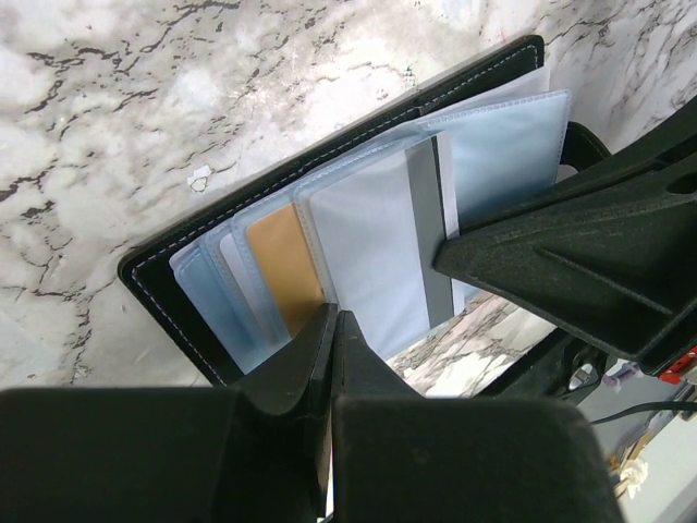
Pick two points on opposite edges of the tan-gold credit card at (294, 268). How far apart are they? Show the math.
True size: about 1.6 cm
Opposite edges: (266, 280), (312, 261)
Size in the image = sqrt((312 - 266)^2 + (280 - 261)^2) = 50 px
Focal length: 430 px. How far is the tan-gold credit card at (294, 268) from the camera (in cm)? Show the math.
Distance = focal length * true size / size in the image = 430 * 1.6 / 50 = 13.8 cm
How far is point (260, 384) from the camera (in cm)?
8.1
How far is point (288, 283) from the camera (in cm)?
13.6
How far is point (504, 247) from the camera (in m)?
0.15
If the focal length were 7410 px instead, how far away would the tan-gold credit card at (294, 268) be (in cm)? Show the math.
Distance = focal length * true size / size in the image = 7410 * 1.6 / 50 = 237.1 cm
